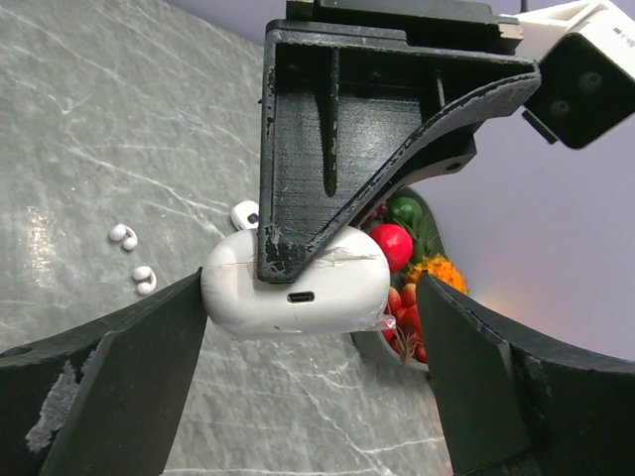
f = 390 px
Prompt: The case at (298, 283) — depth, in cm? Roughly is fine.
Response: 13 cm

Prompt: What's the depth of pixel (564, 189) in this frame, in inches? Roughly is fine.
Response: 25 in

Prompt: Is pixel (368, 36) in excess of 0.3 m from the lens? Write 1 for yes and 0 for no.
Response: 0

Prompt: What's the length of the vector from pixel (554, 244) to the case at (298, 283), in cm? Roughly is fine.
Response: 66 cm

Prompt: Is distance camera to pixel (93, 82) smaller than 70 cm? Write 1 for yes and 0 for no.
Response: 1

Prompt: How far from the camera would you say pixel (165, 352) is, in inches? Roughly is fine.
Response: 4 in

